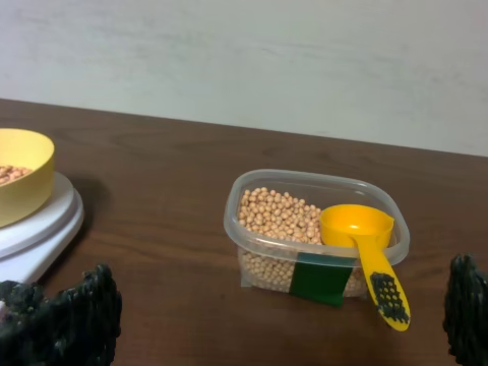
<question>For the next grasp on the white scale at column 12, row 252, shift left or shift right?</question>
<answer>left</answer>
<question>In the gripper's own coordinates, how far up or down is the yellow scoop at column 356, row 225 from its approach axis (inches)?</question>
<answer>down by 3.7 in</answer>
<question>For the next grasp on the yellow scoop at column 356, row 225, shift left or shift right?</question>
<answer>right</answer>
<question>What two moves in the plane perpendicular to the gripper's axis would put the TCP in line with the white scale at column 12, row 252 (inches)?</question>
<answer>left by 8.5 in, down by 3.6 in</answer>
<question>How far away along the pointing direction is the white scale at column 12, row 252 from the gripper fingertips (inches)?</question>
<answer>about 5.7 in</answer>
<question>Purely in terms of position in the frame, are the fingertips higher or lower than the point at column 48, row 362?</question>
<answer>higher</answer>
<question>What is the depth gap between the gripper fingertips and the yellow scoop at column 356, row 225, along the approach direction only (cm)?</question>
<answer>about 19.3 cm</answer>
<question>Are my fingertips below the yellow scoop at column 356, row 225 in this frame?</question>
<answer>yes</answer>
